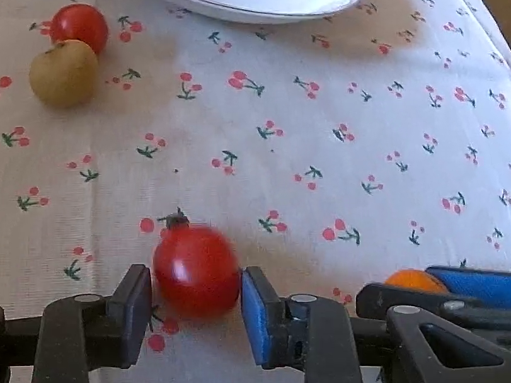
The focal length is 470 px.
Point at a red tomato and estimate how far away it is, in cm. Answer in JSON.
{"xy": [84, 22], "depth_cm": 20.6}
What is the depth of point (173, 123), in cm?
21.7
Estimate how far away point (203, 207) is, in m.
0.198
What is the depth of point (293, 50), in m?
0.260
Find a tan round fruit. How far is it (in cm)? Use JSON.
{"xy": [63, 74], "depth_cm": 18.8}
